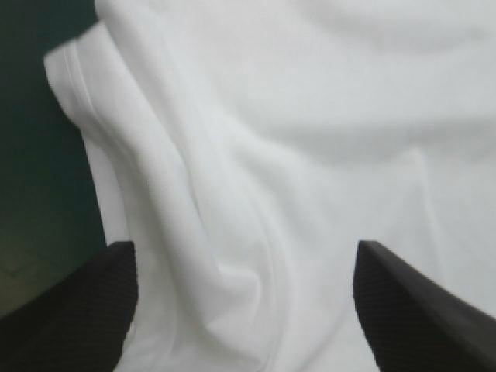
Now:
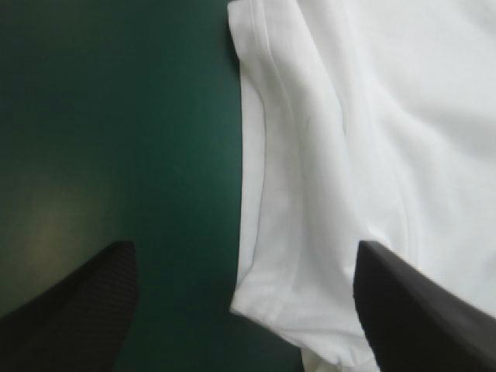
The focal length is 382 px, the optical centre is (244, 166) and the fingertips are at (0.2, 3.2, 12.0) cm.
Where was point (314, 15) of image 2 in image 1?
[134, 58]
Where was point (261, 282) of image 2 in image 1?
[139, 353]
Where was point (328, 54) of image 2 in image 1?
[157, 98]
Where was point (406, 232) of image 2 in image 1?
[271, 263]
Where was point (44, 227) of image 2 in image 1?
out of view
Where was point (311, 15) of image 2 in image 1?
[132, 58]
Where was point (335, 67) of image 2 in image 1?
[166, 112]
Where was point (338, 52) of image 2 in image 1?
[165, 96]
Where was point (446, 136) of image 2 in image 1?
[302, 153]
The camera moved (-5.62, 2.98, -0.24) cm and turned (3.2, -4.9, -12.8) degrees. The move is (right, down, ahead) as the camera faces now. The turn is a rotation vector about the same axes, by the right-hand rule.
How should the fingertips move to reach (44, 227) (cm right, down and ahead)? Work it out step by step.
Match in image 1: out of view, so can't triangulate
Depth by eye ≈ 19.8 cm
Right of the camera ≈ -10.2 cm
Down from the camera ≈ 3.1 cm
From the fingertips = (right, down, depth) - fingertips = (-10.2, 3.1, 19.8) - (0.2, 3.2, 12.0) = (-10.4, -0.1, 7.8) cm
Would the fingertips close on that exact spot? no
